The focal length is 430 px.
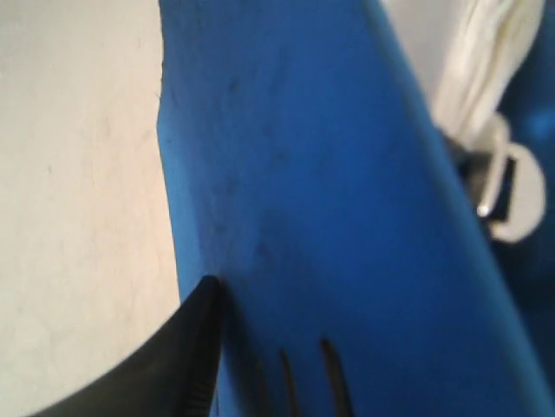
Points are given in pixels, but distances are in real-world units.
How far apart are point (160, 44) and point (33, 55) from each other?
5.67 inches

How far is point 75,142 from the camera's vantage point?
1.335ft

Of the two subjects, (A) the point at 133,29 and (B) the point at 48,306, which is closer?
(B) the point at 48,306

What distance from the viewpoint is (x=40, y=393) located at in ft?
0.962

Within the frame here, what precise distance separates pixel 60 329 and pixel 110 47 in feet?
0.991

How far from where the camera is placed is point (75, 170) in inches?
15.33

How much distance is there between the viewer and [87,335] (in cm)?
31.0

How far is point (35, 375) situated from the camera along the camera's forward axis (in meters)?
0.299

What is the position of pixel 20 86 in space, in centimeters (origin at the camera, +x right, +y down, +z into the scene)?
(-26.8, -10.8, 45.3)

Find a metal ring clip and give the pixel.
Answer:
(507, 191)

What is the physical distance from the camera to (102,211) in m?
0.364

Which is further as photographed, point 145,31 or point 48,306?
point 145,31

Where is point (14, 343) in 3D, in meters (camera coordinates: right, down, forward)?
(-0.190, 0.111, 0.313)

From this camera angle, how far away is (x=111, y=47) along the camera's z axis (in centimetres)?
47.1

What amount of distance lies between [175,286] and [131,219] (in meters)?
0.074

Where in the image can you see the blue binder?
(329, 174)

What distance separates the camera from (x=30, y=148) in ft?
1.336

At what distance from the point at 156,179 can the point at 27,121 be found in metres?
0.160
